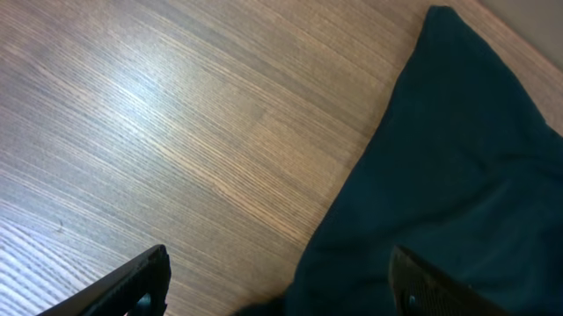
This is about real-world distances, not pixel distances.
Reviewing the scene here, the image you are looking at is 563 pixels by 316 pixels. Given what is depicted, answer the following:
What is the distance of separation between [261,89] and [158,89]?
10.4 centimetres

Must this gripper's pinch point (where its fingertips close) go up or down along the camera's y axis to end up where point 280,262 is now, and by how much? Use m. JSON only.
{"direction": "down", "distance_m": 0.074}

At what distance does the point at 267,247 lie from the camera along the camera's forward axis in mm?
296

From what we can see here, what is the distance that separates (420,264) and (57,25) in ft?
1.160

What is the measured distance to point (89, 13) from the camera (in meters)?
0.276

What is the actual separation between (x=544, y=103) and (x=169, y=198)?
1.586ft

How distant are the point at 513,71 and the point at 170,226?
1.505ft

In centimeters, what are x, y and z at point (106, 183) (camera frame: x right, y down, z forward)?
(-16.7, 2.4, 27.0)

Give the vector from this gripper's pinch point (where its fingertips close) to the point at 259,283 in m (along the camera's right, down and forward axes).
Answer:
(-0.022, 0.095, 0.197)

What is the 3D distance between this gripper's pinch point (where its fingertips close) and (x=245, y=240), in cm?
20.7

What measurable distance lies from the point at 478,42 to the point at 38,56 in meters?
0.487

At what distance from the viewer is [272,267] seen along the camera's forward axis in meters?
0.296

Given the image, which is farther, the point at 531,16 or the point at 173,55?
the point at 531,16

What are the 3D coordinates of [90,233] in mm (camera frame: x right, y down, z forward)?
(-180, 70, 265)

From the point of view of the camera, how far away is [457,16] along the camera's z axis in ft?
1.158

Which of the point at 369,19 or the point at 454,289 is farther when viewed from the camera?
the point at 369,19

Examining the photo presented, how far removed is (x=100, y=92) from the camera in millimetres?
274

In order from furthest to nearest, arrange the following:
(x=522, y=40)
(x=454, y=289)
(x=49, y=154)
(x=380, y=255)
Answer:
(x=522, y=40), (x=380, y=255), (x=49, y=154), (x=454, y=289)

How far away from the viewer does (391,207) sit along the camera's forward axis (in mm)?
325

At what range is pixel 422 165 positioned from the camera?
0.336m

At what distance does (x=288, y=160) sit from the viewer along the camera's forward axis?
306 millimetres

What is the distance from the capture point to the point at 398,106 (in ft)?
1.092

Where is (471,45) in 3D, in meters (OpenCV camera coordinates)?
(0.237, -0.142, 0.353)

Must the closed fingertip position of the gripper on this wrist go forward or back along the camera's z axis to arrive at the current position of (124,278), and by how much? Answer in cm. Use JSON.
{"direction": "back", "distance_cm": 2.6}

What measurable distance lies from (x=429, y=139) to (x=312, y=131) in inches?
5.72

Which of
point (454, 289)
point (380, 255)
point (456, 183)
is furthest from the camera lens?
point (456, 183)

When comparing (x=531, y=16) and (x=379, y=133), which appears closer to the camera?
(x=379, y=133)
